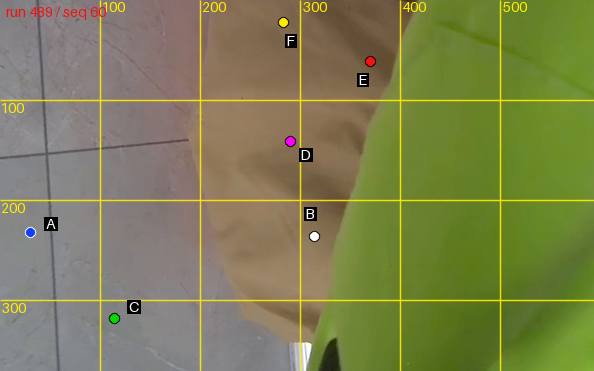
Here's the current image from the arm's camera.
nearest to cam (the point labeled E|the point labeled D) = point labeled E
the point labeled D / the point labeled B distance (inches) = 2
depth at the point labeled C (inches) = 17
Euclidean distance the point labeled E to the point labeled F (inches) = 3
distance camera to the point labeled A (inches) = 15
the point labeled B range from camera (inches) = 12
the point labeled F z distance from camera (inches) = 11
